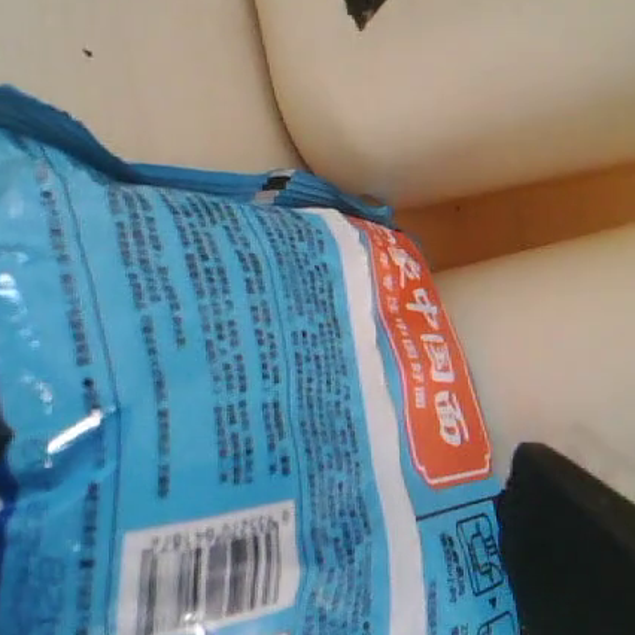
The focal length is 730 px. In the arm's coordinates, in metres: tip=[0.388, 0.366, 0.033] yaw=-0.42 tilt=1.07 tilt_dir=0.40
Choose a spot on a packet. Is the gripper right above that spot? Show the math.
Packet: at (239, 400)
Where the gripper would land: (261, 489)
Error right in the image ≈ -0.005 m
Error up in the image ≈ 0.014 m
Image right, in the arm's axes = (cos(yaw), sin(yaw)) = (cos(-0.42), sin(-0.42)) = (0.913, -0.408)
Image up, in the arm's axes = (-sin(yaw), cos(yaw)) = (0.408, 0.913)
Move = error right × image right + error up × image up = -0.005 × (0.913, -0.408) + 0.014 × (0.408, 0.913) = (0.001, 0.015) m
Target = tip + move = (0.388, 0.366) + (0.001, 0.015) = (0.389, 0.381) m
Length of the move = √(0.001² + 0.015²) = 0.015 m
Lined up (within 0.02 m)? 0.015 < 0.02, so yes
